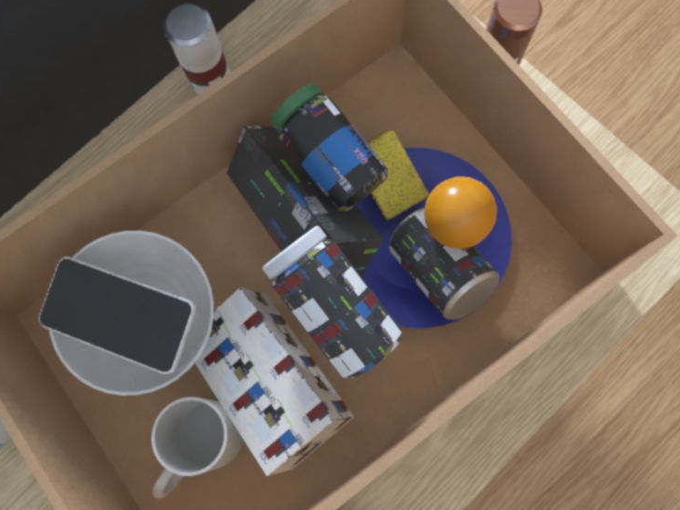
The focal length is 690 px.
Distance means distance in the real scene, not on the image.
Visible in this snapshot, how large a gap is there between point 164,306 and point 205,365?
94mm

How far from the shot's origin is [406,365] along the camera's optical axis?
791 millimetres

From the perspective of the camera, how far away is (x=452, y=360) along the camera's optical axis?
2.596 feet

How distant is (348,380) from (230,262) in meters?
0.198

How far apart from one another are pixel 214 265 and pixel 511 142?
37.8 cm

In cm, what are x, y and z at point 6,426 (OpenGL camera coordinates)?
(-30.2, -15.5, -62.3)

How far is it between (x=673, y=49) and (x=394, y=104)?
1063 mm

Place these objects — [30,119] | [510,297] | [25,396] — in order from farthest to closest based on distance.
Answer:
[30,119] → [510,297] → [25,396]

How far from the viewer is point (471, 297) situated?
73.2 cm

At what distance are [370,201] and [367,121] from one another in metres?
0.108

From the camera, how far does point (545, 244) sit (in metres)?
0.821

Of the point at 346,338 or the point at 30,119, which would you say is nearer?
the point at 346,338

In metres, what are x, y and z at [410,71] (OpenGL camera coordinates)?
(0.090, 0.234, -0.880)

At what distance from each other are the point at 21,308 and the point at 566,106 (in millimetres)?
708

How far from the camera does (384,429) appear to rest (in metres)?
0.775

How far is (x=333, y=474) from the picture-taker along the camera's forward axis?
0.765m

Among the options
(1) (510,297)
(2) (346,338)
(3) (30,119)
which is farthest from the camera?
(3) (30,119)

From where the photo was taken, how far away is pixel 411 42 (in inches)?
33.72

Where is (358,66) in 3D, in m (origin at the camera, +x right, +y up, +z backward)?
(0.024, 0.237, -0.867)

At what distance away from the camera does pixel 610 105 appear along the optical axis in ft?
5.179

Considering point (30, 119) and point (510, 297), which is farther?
point (30, 119)

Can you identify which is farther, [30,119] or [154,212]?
[30,119]

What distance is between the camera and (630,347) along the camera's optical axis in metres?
1.447
